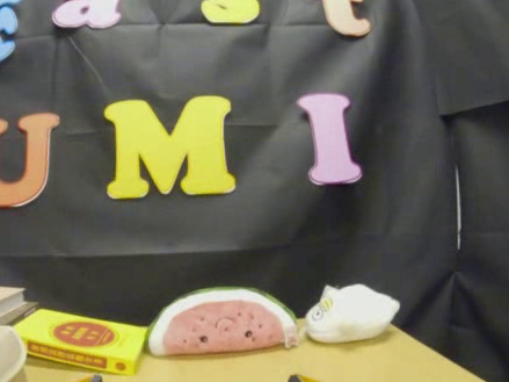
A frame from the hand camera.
Roughly how long would you say the watermelon plush is? -> Approximately 284 mm.
At what distance from the camera does the yellow box appear? -> Approximately 652 mm.
Distance of the watermelon plush at [213, 321] relative to the white plush toy at [353, 312]? -> Approximately 279 mm.
